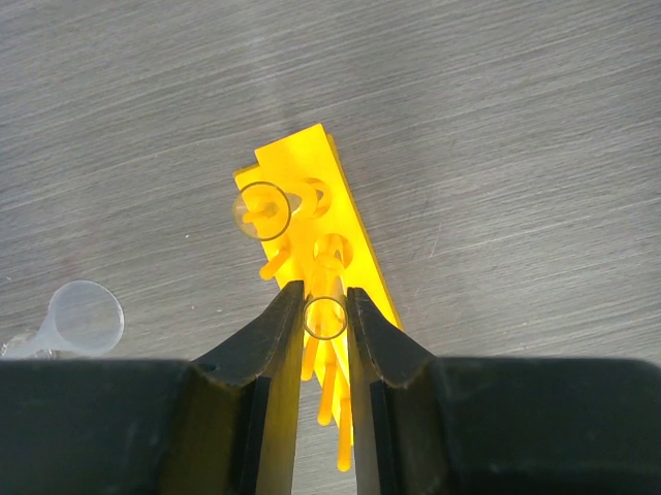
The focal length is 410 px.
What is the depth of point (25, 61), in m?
0.298
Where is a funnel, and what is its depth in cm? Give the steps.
Position in the image: (84, 324)
Endpoints: (62, 286), (63, 350)
Size in pixels = sqrt((63 - 62)**2 + (350 - 286)**2) = 64 px
Real size ~ 5.4 cm
Distance from the camera = focal length * real size / size in pixels = 410 * 5.4 / 64 = 34.6 cm
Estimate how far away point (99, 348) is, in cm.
33.1
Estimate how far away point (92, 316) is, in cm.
32.7
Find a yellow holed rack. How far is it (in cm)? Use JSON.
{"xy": [306, 232], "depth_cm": 21.5}
